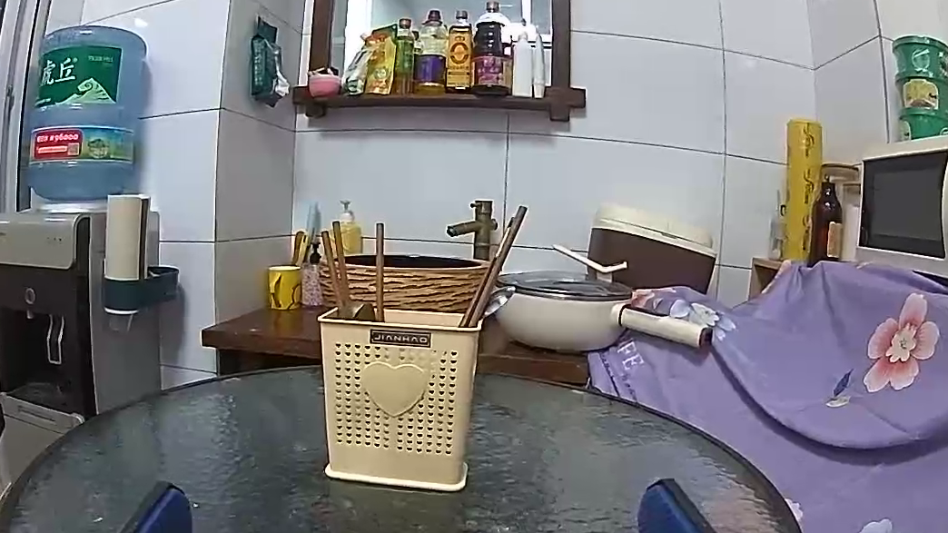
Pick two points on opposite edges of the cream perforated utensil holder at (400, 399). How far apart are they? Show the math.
Actual size ~ 13.1 cm
Opposite edges: (324, 393), (469, 403)
Size in pixels = sqrt((469 - 324)**2 + (403 - 393)**2) = 145 px
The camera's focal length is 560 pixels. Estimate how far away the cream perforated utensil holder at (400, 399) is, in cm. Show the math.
Depth = focal length * actual size / size in pixels = 560 * 13.1 / 145 = 50.6 cm
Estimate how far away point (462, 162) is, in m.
1.43
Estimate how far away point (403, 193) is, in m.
1.47
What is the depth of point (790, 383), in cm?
77.8
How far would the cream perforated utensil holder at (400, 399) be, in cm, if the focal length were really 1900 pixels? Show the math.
Depth = focal length * actual size / size in pixels = 1900 * 13.1 / 145 = 171.7 cm
